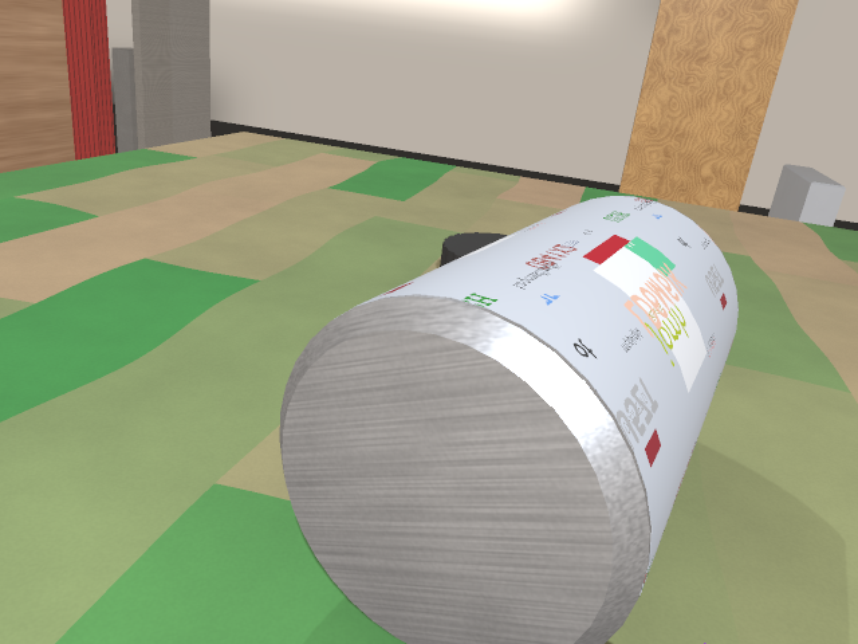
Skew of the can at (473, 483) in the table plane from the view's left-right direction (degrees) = 61
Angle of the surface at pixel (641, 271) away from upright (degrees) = 63
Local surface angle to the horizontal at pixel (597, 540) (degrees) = 90
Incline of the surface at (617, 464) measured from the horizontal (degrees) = 67
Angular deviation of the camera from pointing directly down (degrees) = 68
